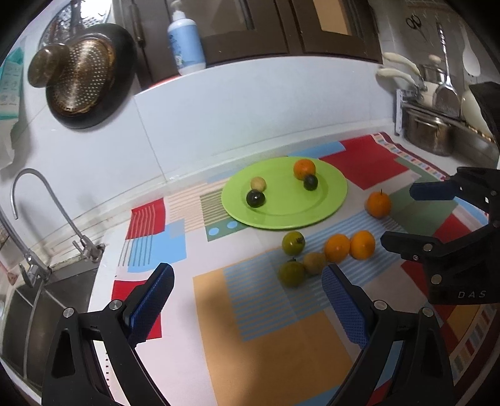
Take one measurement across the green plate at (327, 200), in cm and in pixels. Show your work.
Physical span ≈ 21.3 cm
Edges: (220, 198), (348, 188)
Span in the image = sqrt((348 - 220)^2 + (198 - 188)^2) = 128 px
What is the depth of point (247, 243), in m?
0.26
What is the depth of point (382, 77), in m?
0.36
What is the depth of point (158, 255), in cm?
27.7
